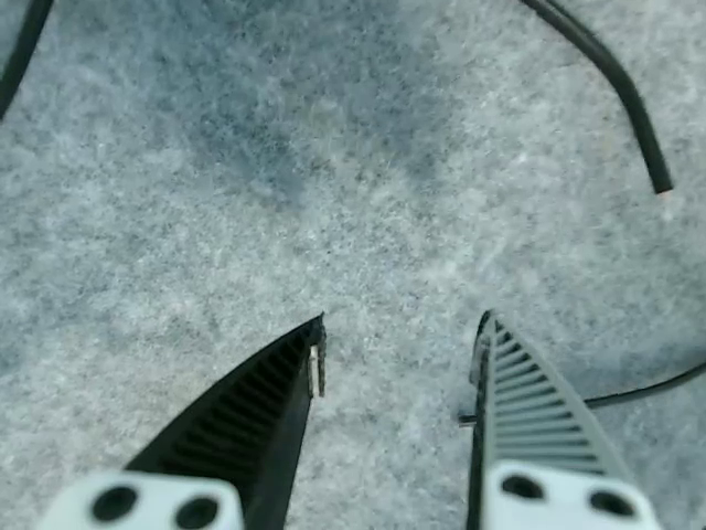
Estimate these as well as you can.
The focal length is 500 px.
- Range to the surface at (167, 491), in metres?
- 0.074 metres
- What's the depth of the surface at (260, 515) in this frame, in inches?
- 3.3 inches
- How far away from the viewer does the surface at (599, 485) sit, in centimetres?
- 7.5 centimetres
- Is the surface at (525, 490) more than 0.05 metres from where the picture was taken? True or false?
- true
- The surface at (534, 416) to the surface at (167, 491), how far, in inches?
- 2.5 inches
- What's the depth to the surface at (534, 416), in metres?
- 0.091 metres
